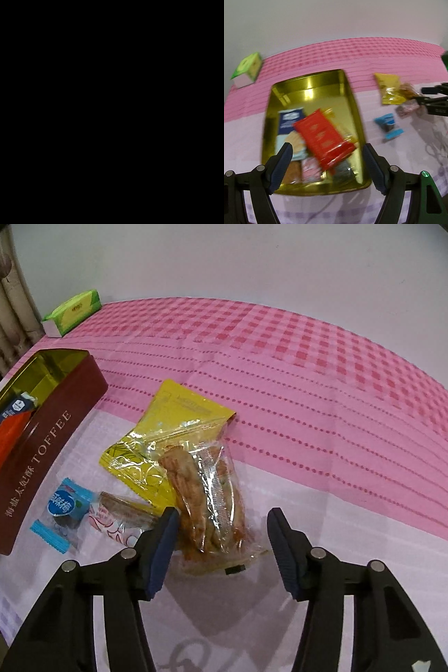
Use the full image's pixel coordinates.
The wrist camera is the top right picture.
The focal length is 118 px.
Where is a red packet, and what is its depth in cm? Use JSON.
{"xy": [324, 136], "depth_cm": 18.4}
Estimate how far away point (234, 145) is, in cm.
24.1
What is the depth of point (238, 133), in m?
0.259
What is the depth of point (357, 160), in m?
0.191
